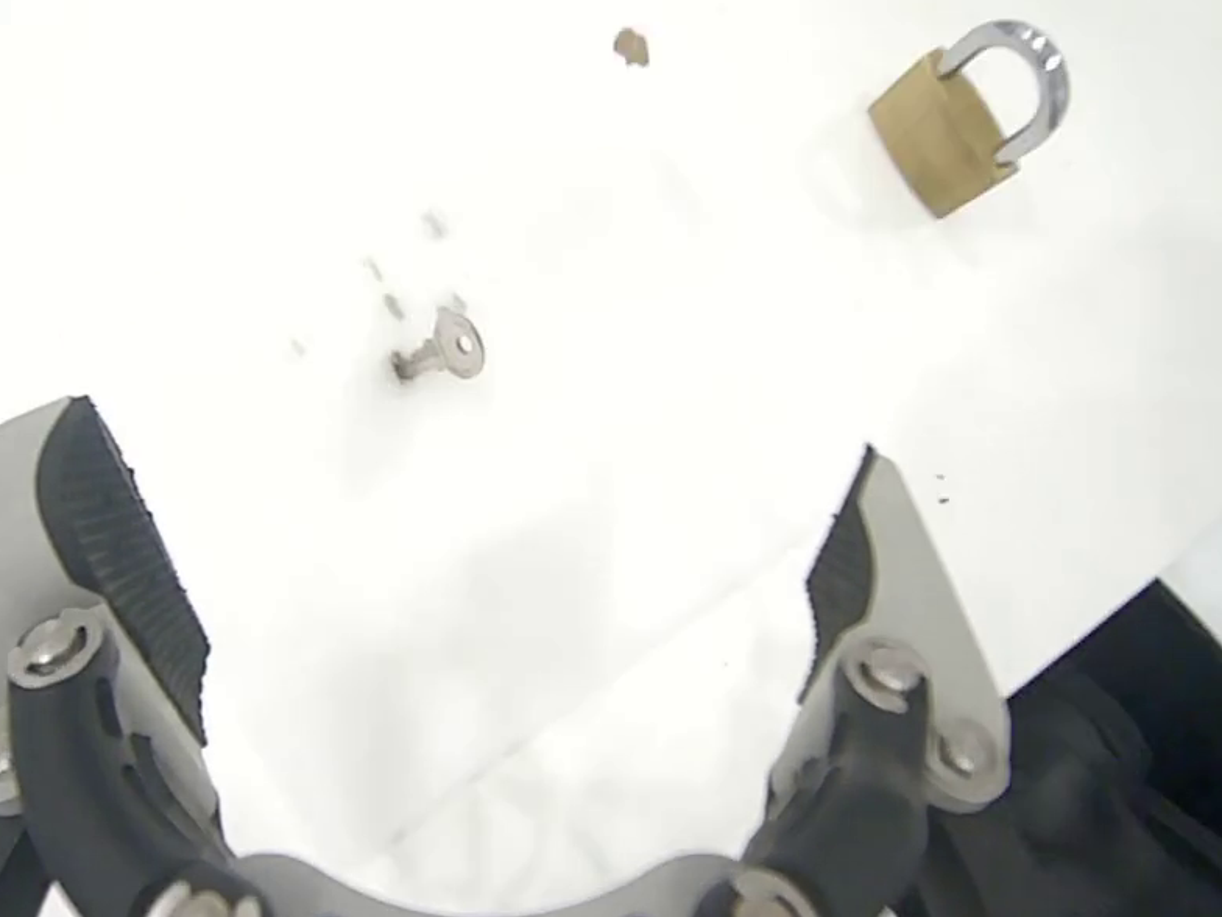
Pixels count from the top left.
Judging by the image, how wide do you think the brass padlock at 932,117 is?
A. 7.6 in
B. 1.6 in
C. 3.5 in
B. 1.6 in
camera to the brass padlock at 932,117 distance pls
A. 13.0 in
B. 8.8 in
B. 8.8 in
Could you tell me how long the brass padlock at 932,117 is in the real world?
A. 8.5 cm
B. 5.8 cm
B. 5.8 cm
